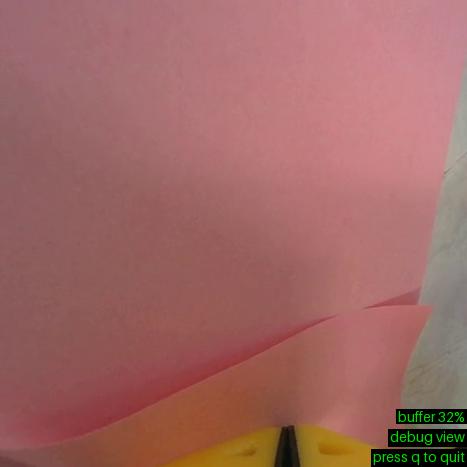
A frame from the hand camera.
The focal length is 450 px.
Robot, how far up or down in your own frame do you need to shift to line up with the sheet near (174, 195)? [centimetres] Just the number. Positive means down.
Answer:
-5.5
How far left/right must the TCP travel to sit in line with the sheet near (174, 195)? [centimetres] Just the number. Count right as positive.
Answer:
-1.6
